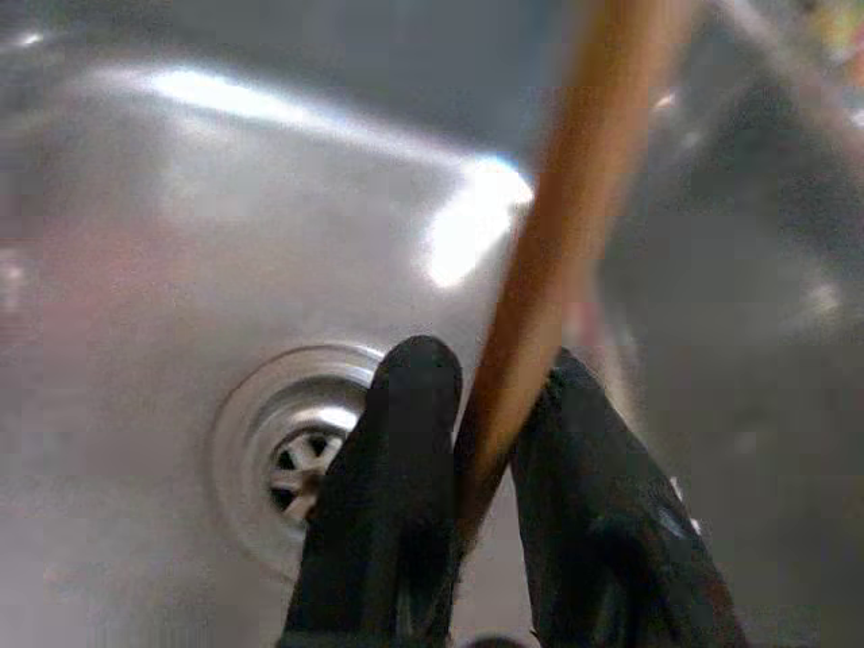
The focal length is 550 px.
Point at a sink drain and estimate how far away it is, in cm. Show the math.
Location: (284, 424)
Endpoints: (239, 540), (316, 347)
Apparent size = √((316 − 239)² + (540 − 347)²) = 208 px
Actual size ≈ 8.6 cm
Depth = focal length × actual size / apparent size = 550 × 8.6 / 208 = 22.7 cm
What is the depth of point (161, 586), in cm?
18.7
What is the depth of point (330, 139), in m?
0.274
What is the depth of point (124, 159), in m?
0.230
